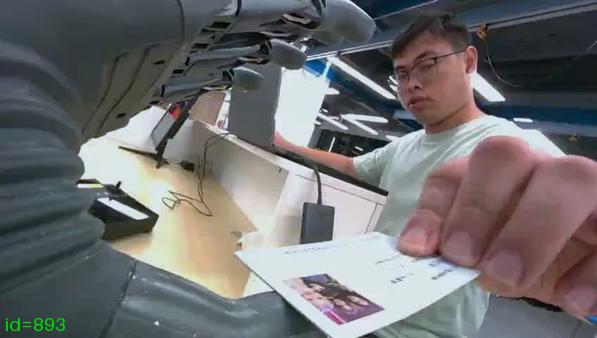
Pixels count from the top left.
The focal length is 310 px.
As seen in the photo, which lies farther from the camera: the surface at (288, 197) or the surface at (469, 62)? surface at (469, 62)
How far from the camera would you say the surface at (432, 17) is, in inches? 24.6
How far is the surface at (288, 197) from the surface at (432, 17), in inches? 19.1
